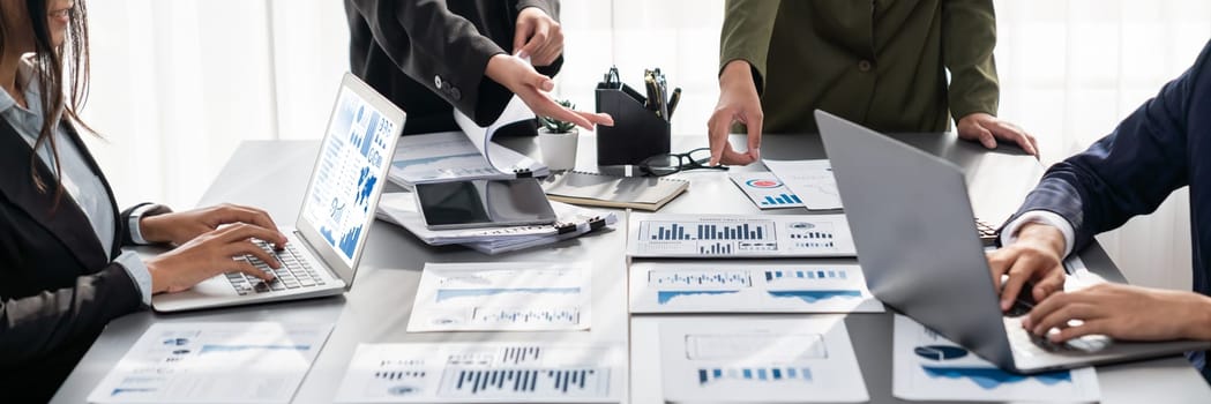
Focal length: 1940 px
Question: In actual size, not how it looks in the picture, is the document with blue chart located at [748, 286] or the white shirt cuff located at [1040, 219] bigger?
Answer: the document with blue chart

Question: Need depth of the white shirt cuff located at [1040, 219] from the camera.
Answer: 2.3 m

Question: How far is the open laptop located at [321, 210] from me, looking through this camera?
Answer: 2.4 m

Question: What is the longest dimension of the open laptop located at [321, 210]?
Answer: 0.3 m

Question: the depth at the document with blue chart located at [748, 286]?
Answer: 2.2 m

